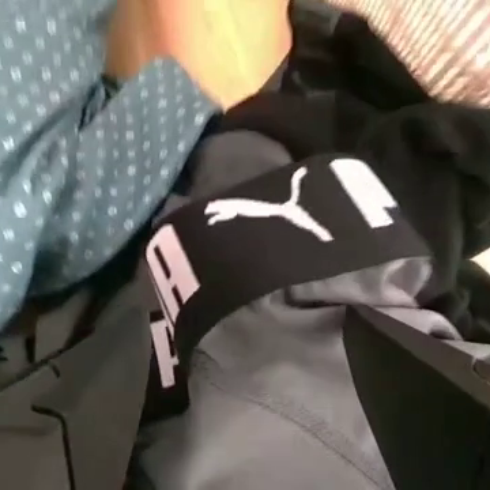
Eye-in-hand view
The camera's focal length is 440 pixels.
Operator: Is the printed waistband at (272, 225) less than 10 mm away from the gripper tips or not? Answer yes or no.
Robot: no
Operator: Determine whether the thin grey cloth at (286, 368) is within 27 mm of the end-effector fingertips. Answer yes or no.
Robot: yes
